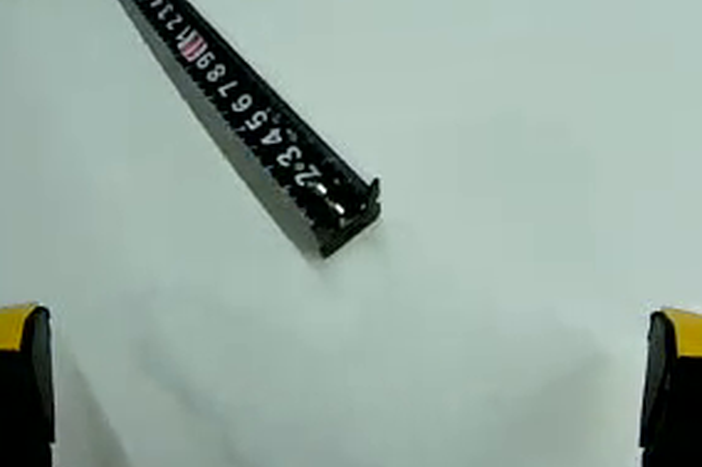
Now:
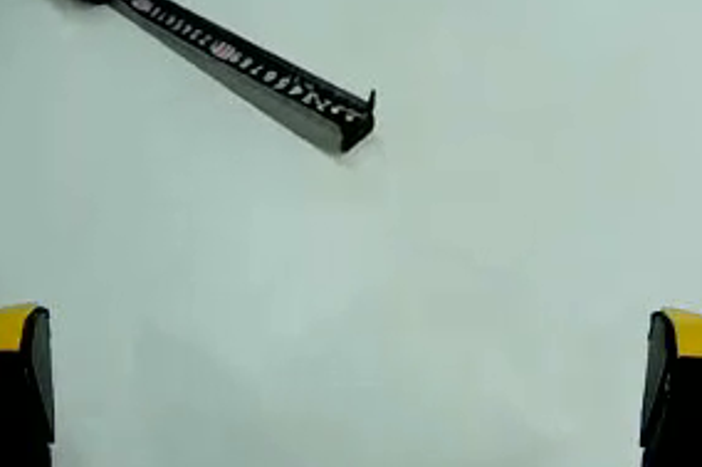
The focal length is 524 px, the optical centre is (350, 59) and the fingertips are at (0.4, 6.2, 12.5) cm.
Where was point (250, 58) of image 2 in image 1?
[223, 65]
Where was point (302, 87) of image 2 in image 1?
[282, 134]
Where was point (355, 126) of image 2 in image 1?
[343, 222]
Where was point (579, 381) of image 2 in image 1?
out of view
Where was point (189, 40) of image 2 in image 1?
[155, 20]
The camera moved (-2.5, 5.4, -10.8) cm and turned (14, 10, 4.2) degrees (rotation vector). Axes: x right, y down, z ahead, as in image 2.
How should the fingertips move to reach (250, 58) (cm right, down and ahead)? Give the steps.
Match in image 1: (223, 65)
Lens distortion: small
With the camera's turn undone = (223, 65) rotated by (-14, -10, -4.2) degrees = (119, 215)
Parallax in y = 215 − 58 = 157 px
Pixels from centre = 215 − 59 = 156 px
Depth = (focal length × move down − pixels from centre × move ahead) / parallax = (524 × 5.4 − 156 × (-10.8)) / 157 = (2829.6 − (-1684.8)) / 157 = 4514.4 / 157 = 28.8 cm
Right of the camera = (x − centre x) × depth / focal length = (250 − 350) × 28.8 / 524 = -5.5 cm
Down from the camera = (y − centre y) × depth / focal length = (58 − 59) × 28.8 / 524 = -0.1 cm
From the fingertips = (right, down, depth) − fingertips = (-5.5, -0.1, 28.8) − (0.4, 6.2, 12.5) = (-5.9, -6.3, 16.3) cm
Between the fingers? no
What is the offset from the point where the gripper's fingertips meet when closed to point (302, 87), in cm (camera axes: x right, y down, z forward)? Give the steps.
Match in image 1: (282, 134)
Lens distortion: small
With the camera's turn undone = (282, 134) rotated by (-14, -10, -4.2) degrees = (188, 288)
Parallax in y = 288 − 87 = 201 px
Pixels from centre = 288 − 59 = 229 px
Depth = (focal length × move down − pixels from centre × move ahead) / parallax = (524 × 5.4 − 229 × (-10.8)) / 201 = (2829.6 − (-2473.2)) / 201 = 5302.8 / 201 = 26.4 cm
Right of the camera = (x − centre x) × depth / focal length = (302 − 350) × 26.4 / 524 = -2.4 cm
Down from the camera = (y − centre y) × depth / focal length = (87 − 59) × 26.4 / 524 = 1.4 cm
From the fingertips = (right, down, depth) − fingertips = (-2.4, 1.4, 26.4) − (0.4, 6.2, 12.5) = (-2.8, -4.8, 13.9) cm
Between the fingers? no
